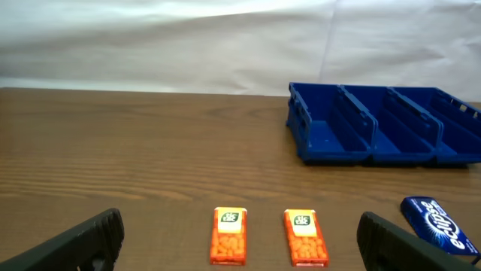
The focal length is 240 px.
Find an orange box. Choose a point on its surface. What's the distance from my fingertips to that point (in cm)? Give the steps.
Where the fingertips would meet: at (235, 226), depth ≈ 9.6 cm
Orange box: at (310, 255), depth ≈ 24.9 cm
Forward = object depth - fingertip depth = 24.9 - 9.6 = 15.3 cm
Right of the fingertips ≈ 7.7 cm
Down from the fingertips ≈ 8.7 cm
Straight-line distance = √(forward² + right² + down²) = √(15.3² + 7.7² + 8.7²) = 19.2 cm
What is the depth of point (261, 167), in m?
0.382
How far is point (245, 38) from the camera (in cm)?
54.5
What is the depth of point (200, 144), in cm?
43.0
